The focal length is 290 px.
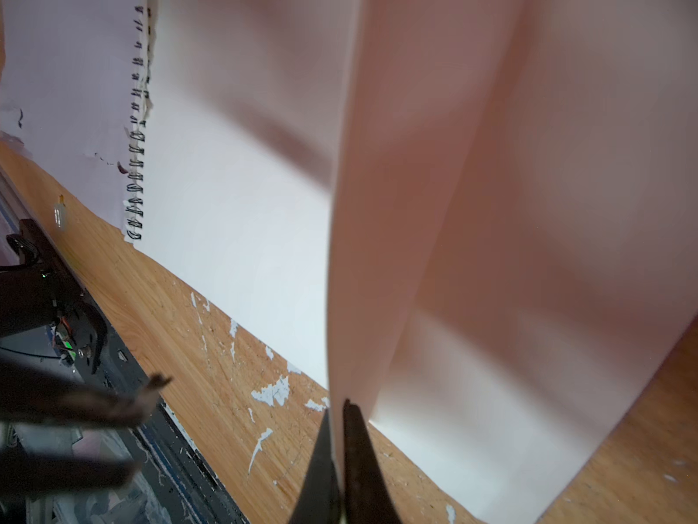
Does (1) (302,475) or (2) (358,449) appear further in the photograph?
(1) (302,475)

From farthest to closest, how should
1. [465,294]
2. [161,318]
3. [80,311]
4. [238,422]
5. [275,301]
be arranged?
[80,311] → [161,318] → [238,422] → [275,301] → [465,294]

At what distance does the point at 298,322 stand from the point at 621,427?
0.139 m

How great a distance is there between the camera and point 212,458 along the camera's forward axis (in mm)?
237

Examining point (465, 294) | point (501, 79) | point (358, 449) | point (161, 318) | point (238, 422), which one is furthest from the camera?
point (161, 318)

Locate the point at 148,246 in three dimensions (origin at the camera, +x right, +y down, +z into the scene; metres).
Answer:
(-0.159, -0.011, 0.228)

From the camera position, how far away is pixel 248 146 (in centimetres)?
15.8

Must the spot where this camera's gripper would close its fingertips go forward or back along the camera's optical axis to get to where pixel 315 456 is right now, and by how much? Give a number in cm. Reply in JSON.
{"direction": "back", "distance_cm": 2.2}

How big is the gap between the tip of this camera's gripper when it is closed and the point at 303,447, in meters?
0.108

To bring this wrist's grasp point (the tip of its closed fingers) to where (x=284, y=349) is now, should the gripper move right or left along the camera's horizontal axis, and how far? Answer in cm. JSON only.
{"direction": "left", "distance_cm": 3.7}

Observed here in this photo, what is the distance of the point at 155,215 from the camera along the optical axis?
8.47 inches

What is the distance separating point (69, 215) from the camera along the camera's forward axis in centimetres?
29.1

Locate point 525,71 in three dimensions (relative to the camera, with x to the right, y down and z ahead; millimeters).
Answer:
(59, -59, 98)

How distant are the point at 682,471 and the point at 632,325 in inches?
1.84

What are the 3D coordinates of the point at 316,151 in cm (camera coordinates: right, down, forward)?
(-1.6, -4.9, 13.9)

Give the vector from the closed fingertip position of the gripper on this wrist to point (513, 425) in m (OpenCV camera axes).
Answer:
(0.068, 0.013, 0.025)

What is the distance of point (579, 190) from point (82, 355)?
1.423ft

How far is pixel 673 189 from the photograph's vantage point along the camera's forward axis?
0.286ft

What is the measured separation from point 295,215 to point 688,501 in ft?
0.576

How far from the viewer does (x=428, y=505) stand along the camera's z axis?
147 mm

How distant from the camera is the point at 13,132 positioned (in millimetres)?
329

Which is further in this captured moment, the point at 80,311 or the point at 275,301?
the point at 80,311

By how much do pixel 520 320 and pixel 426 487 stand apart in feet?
0.303

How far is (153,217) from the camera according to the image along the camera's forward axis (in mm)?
217

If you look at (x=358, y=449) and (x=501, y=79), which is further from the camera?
(x=501, y=79)

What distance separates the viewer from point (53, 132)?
0.276 meters

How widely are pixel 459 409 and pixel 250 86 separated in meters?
0.177
